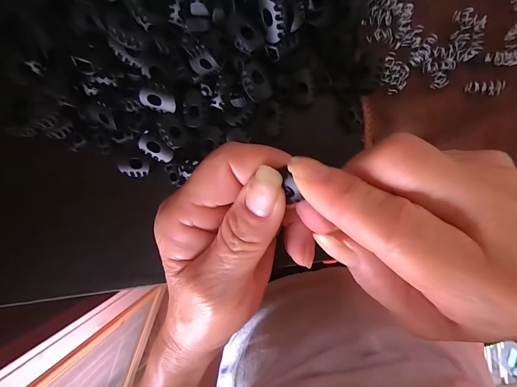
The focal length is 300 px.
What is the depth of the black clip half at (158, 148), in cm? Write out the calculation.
Opposite edges: (139, 139), (172, 159)
Real size ≈ 2.4 cm
Size in the image = √((172 - 139)² + (159 - 139)²) = 39 px
Depth = focal length · real size / size in the image = 300 · 2.4 / 39 = 18.5 cm
